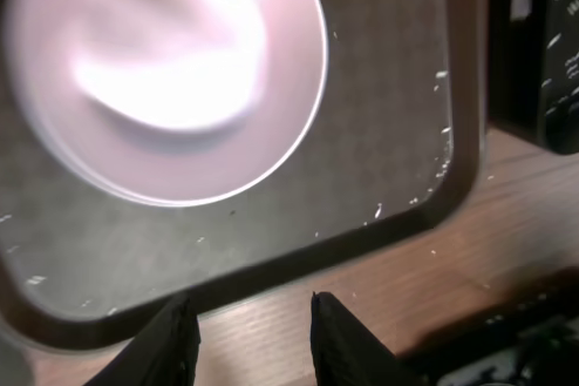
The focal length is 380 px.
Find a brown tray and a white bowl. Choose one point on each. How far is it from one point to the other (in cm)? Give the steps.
Brown tray: pixel (80, 258), depth ~ 20.5 cm
White bowl: pixel (174, 136), depth ~ 20.0 cm
Offset in the image plane ~ 8.3 cm
Depth offset = 20.5 - 20.0 = 0.5 cm
Total distance = sqrt(offset in the image plane**2 + depth offset**2) = sqrt(8.3**2 + 0.5**2) = 8.3 cm
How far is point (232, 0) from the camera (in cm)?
18.8
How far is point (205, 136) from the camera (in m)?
0.204
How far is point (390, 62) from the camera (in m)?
0.221
